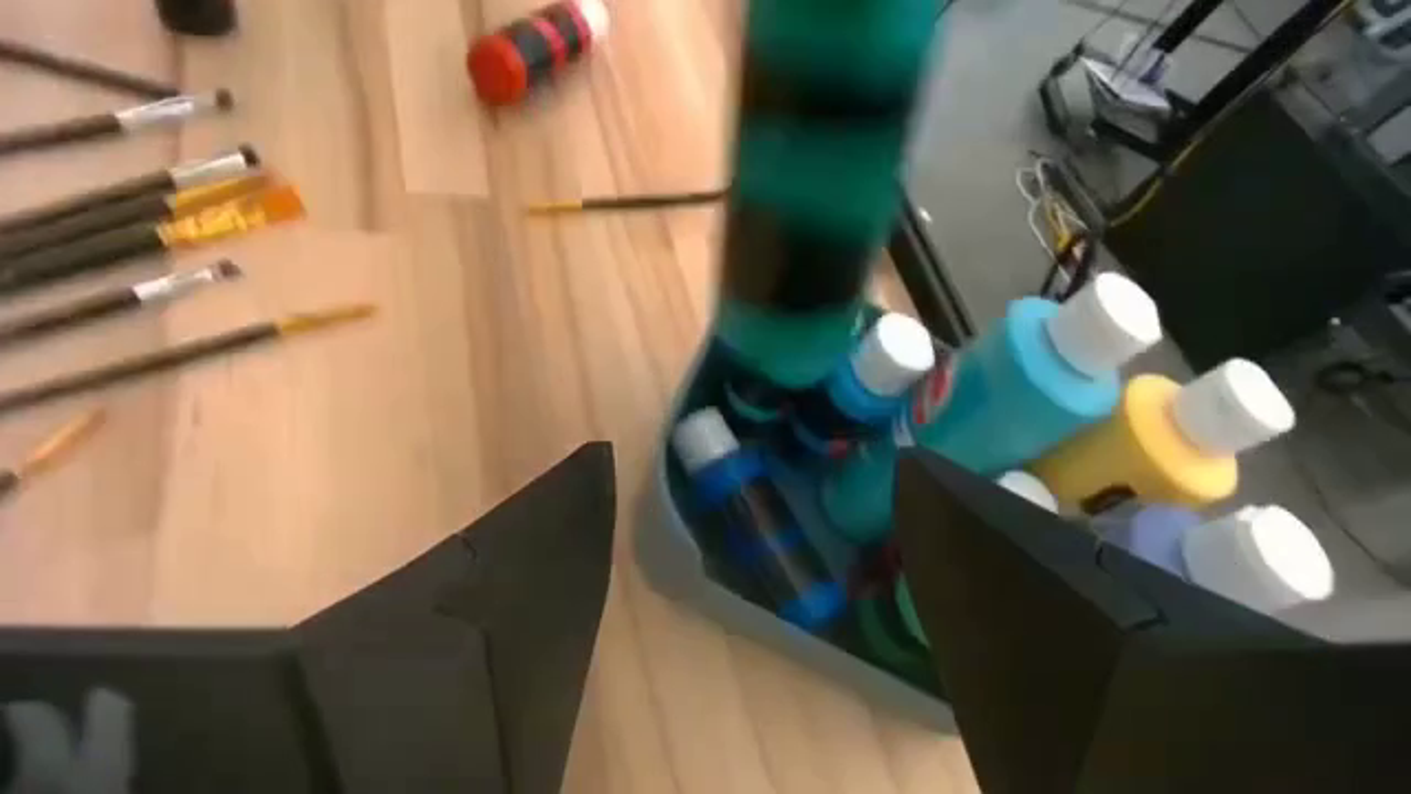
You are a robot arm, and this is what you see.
- For my lab report, what is the width of the white cap @ (1105, 327)?
- around 3.4 cm
- What depth would a depth sensor at the camera report for the white cap @ (1105, 327)?
- around 21.9 cm
